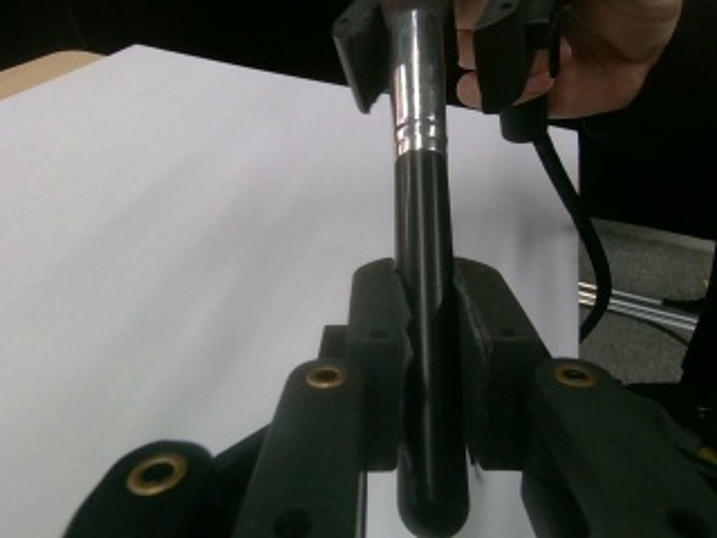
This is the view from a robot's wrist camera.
[request] Give the 3D distance separating the black handle at x=429, y=337 and the polished metal ferrule at x=417, y=106. In mm, please.
[reply] about 48 mm
[request] Roughly how far is the point at x=90, y=187 from the point at x=90, y=487 in the actual scene (mm)?
[reply] about 225 mm
[request] I'd like to know the distance between the point at x=61, y=480 and the point at x=471, y=167. In mm, please.
[reply] about 340 mm
[request] The point at x=471, y=167 vs the black handle at x=429, y=337, which is nearer the lens?
[reply] the black handle at x=429, y=337
[request] If I drew a straight line from the point at x=438, y=384 to the point at x=332, y=220, how long would it be (mm)?
[reply] about 260 mm
